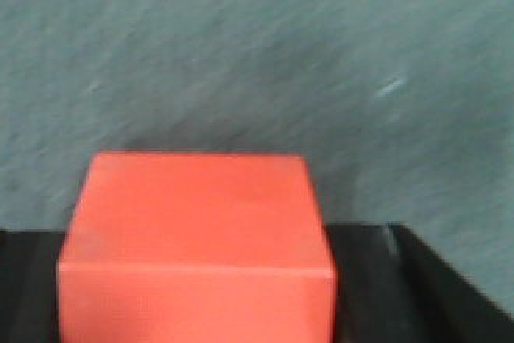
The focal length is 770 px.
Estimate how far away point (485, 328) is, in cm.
8.5
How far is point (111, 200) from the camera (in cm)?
10.8
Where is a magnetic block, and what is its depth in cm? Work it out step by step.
Pixel: (198, 272)
Edges: (59, 311), (332, 311)
Apparent size = 332 - 59 = 273 px
Actual size ≈ 3.3 cm
Distance from the camera = focal length · actual size / apparent size = 770 · 3.3 / 273 = 9.3 cm
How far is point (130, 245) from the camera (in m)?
0.10
